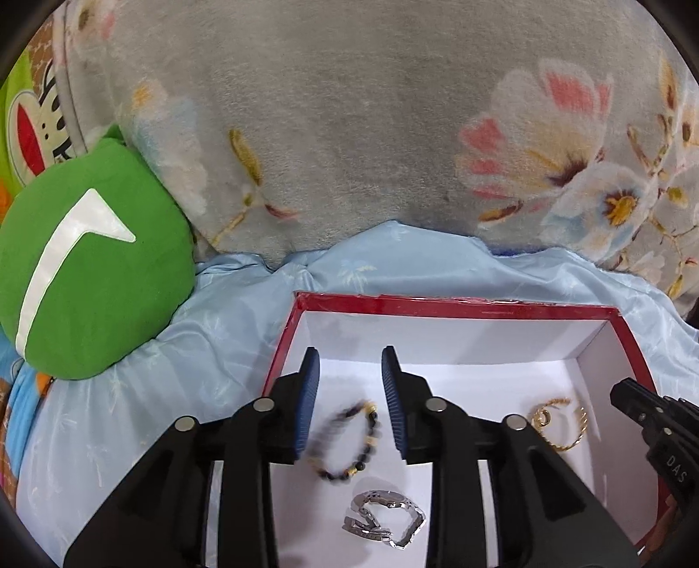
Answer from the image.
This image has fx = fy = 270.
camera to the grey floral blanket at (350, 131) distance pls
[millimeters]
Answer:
roughly 224 millimeters
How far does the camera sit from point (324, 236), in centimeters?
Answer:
roughly 32.6 centimeters
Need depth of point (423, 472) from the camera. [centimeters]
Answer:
roughly 17.2 centimeters
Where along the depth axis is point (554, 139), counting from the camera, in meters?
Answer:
roughly 0.182 meters
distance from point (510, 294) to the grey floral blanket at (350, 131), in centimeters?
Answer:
roughly 23.2 centimeters
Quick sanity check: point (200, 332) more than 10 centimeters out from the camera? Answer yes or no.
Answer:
yes
